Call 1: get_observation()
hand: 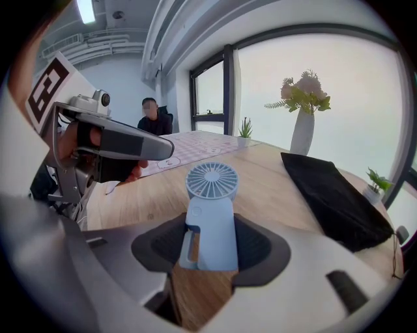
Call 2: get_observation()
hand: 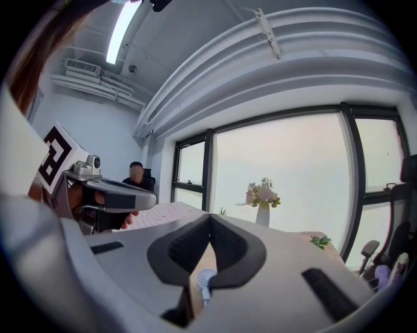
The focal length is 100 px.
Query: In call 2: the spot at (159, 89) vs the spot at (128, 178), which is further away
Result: The spot at (159, 89)
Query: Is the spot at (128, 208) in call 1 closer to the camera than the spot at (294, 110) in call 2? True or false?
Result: True
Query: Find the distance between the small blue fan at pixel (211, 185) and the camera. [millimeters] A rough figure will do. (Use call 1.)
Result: 112 millimetres
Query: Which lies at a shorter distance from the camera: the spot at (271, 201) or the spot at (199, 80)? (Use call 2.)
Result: The spot at (271, 201)
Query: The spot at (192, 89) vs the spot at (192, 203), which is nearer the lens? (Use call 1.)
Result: The spot at (192, 203)
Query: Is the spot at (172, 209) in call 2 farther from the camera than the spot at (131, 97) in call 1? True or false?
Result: False
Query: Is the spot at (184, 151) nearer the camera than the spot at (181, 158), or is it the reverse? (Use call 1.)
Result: The spot at (181, 158)
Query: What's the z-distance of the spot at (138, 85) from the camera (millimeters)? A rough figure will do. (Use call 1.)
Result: 1571 millimetres
